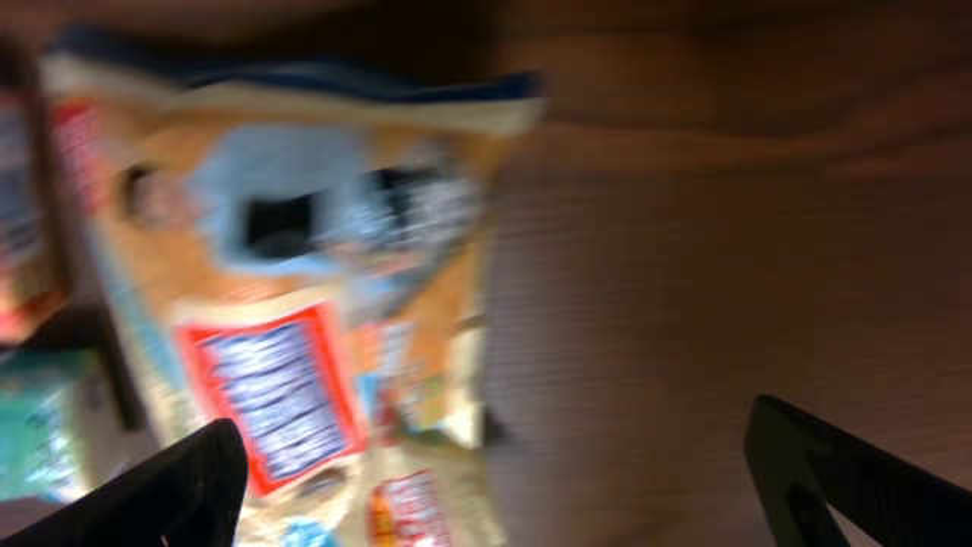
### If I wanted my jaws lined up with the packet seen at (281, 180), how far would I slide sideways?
Left: 56 mm.

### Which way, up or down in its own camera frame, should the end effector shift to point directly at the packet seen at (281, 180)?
Up.

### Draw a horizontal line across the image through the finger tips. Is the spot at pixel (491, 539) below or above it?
Below.

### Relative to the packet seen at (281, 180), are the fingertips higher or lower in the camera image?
Lower.

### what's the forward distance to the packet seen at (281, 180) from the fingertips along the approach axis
Approx. 63 mm.

